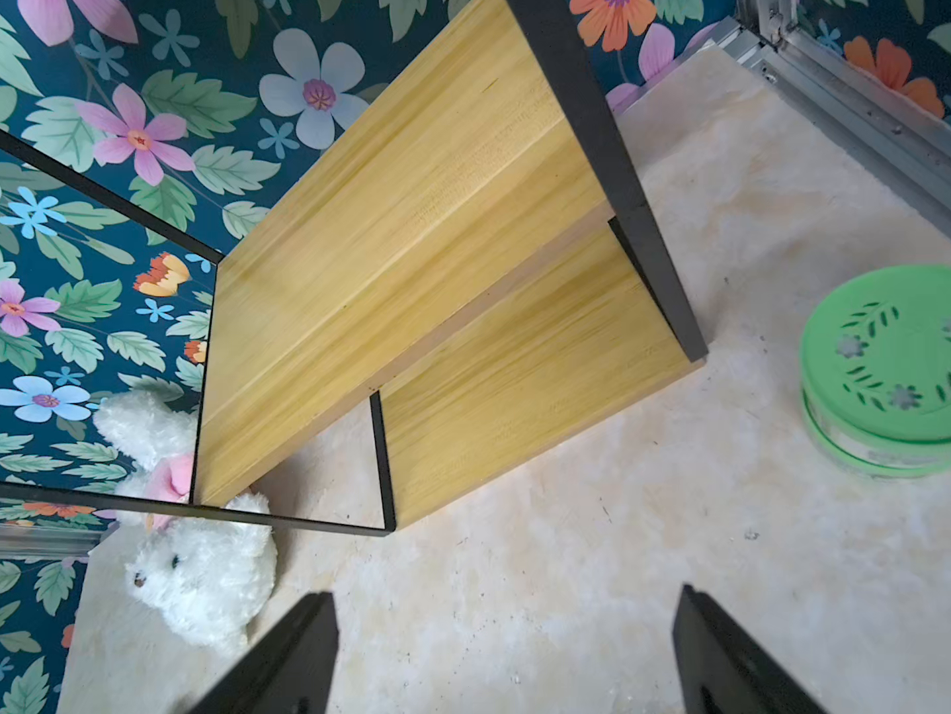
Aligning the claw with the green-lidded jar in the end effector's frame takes 15 cm right and 2 cm up.
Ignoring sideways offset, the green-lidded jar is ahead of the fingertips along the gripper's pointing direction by 9 cm.
